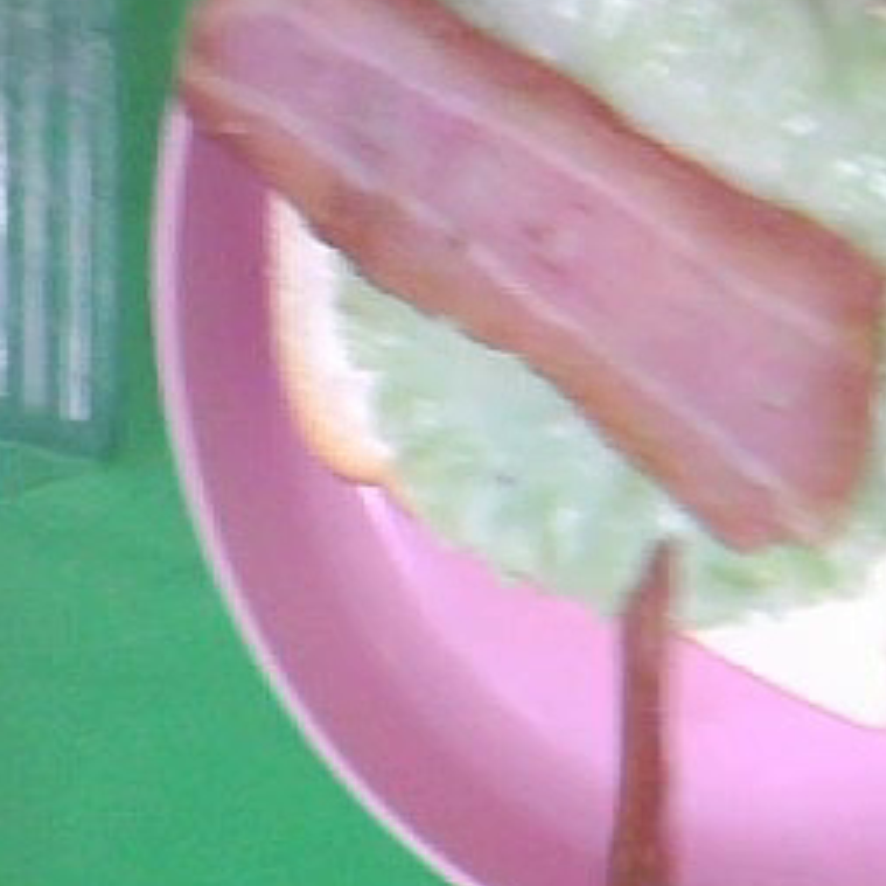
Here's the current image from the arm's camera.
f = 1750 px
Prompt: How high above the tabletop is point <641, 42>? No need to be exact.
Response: 1 inch.

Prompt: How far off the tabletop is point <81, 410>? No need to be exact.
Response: 0 inches.

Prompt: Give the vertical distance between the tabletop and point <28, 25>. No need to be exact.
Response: 0 inches.

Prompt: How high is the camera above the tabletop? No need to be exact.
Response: 11 inches.

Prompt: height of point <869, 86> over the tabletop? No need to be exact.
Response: 1 inch.

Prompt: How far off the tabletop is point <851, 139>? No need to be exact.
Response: 1 inch.

